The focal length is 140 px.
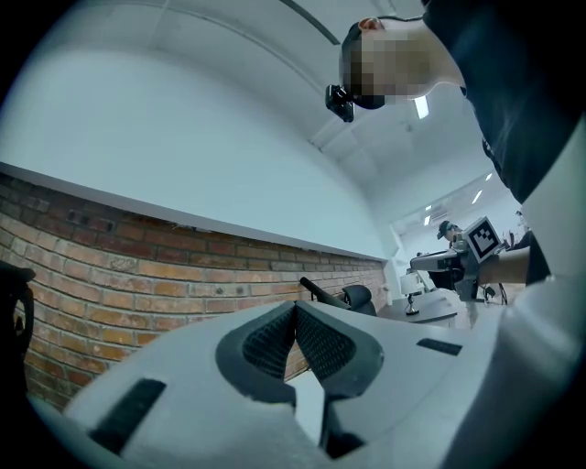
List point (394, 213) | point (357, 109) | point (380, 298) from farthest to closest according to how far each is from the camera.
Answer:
1. point (394, 213)
2. point (380, 298)
3. point (357, 109)

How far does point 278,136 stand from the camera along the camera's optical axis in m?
1.04

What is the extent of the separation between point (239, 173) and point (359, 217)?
160.4 cm

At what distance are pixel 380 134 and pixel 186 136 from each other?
8.606ft

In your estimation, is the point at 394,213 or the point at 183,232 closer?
the point at 183,232

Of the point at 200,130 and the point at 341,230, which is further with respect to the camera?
the point at 341,230

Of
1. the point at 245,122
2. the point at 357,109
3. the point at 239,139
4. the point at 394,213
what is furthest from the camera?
the point at 394,213

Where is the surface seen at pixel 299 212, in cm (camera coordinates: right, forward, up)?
(3.9, 80.1, 11.3)

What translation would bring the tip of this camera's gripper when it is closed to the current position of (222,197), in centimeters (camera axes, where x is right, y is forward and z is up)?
(-27.9, 37.7, 18.6)

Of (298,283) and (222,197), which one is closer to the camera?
(222,197)

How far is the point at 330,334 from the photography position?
0.06 metres

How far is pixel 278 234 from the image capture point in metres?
0.62

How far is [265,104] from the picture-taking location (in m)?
1.18

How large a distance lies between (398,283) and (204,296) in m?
2.79

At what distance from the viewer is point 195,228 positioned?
19.70 inches

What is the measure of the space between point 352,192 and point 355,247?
3.828 ft

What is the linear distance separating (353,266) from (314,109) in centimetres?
201.5

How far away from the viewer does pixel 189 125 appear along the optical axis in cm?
47.5

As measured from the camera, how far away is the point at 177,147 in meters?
0.41

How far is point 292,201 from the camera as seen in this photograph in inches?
31.34

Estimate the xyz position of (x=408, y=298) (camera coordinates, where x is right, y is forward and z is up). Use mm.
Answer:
(1130, 1048, -646)

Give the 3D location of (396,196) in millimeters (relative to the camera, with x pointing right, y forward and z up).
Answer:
(2050, 2326, 708)

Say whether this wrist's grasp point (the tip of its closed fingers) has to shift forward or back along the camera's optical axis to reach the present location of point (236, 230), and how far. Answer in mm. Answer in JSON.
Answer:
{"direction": "forward", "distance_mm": 420}

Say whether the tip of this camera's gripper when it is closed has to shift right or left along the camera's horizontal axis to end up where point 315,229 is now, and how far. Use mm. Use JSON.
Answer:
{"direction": "right", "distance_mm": 130}

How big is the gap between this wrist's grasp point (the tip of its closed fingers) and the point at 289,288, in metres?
0.66

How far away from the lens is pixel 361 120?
4.369ft

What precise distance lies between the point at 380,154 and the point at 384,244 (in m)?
1.73
